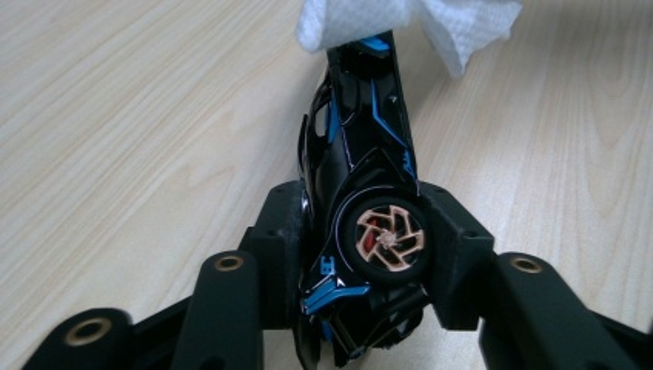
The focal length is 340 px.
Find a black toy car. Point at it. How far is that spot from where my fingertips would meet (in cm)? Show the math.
Where the fingertips would meet: at (355, 207), depth ≈ 11.4 cm
Black toy car: at (368, 242), depth ≈ 8.2 cm
Ahead = object depth − fingertip depth = 8.2 − 11.4 = -3.2 cm
Right of the fingertips ≈ 0.1 cm
Down from the fingertips ≈ 0.7 cm
Total distance = √(ahead² + right² + down²) = √((-3.2)² + 0.1² + 0.7²) = 3.3 cm
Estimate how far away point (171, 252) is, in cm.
14.8
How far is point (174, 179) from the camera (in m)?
0.166
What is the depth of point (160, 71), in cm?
20.5
